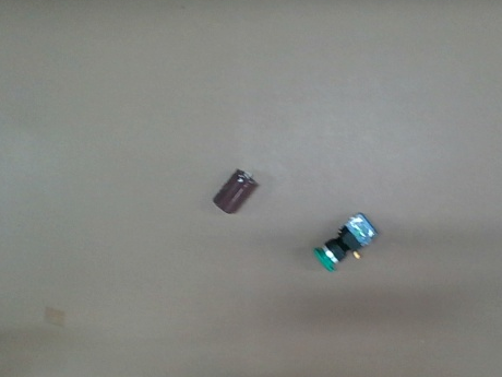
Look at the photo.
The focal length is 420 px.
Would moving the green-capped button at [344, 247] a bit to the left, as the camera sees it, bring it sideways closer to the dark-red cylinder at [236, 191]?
yes
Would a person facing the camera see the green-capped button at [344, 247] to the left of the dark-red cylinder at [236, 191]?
yes
